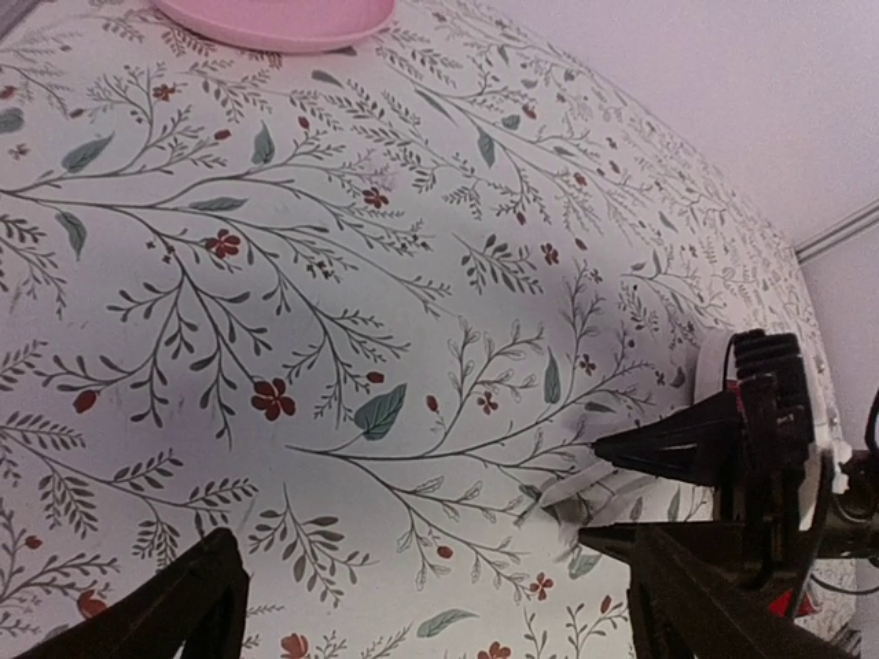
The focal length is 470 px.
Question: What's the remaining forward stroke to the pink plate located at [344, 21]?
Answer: Around 29.5 centimetres

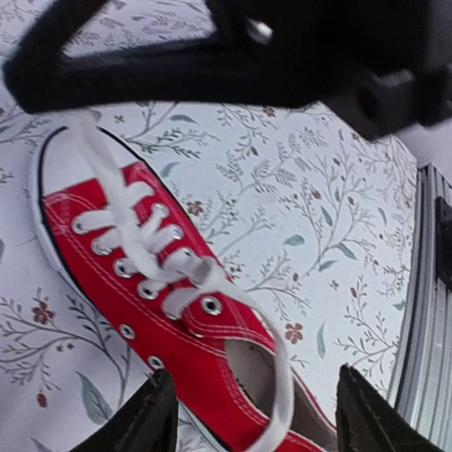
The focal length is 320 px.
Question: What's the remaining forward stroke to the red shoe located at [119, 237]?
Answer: Around 6.9 centimetres

